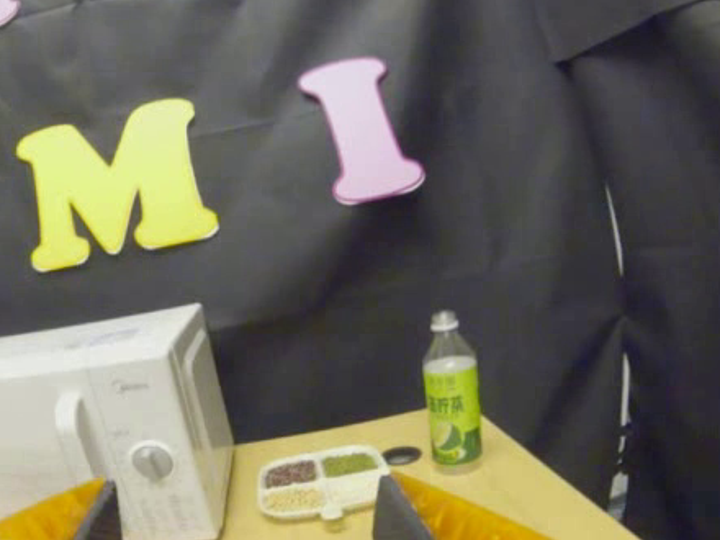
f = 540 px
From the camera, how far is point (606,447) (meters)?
0.934 meters
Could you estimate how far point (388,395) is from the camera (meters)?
0.937 meters
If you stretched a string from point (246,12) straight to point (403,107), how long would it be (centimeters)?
36.7 centimeters
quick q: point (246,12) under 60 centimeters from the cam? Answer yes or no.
no
